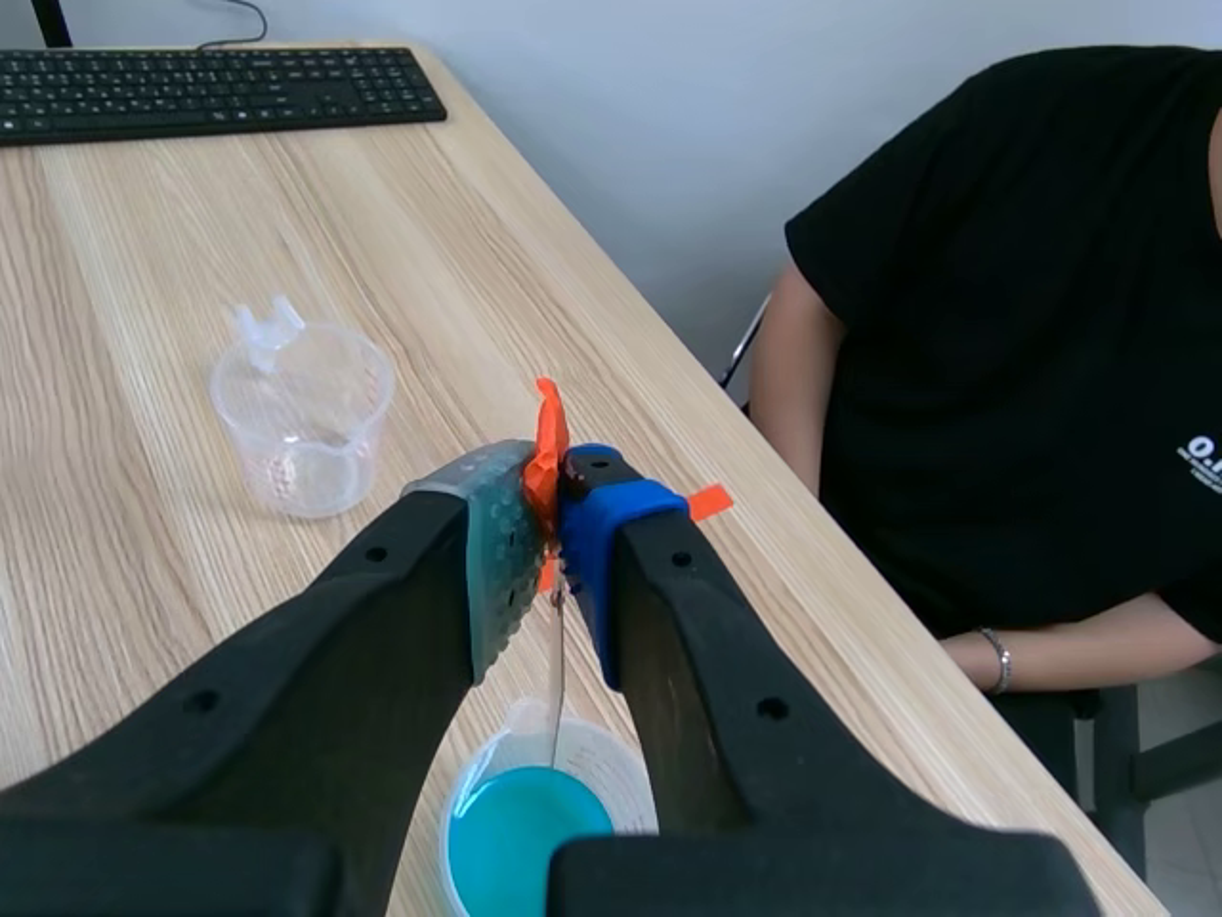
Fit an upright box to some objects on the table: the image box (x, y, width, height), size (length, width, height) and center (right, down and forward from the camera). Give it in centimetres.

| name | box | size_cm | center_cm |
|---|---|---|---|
| clear plastic cup | [210, 296, 183, 222] | [10.0, 9.2, 8.7] | [-17.7, -2.0, 44.4] |

